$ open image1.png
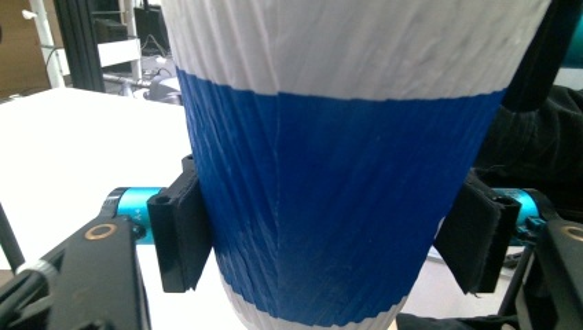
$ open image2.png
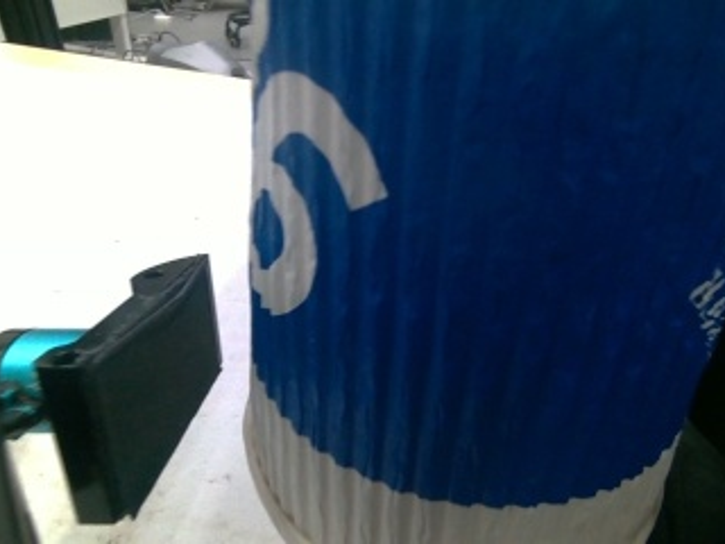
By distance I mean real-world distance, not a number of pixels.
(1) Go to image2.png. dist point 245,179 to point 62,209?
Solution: 0.3 feet
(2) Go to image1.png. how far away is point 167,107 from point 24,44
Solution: 6.6 feet
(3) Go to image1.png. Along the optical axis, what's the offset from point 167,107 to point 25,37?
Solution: 4.2 feet
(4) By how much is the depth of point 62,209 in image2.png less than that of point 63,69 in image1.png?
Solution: 4.9 feet
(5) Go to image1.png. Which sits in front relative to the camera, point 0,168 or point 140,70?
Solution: point 0,168
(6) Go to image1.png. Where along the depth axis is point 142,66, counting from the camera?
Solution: 9.1 feet
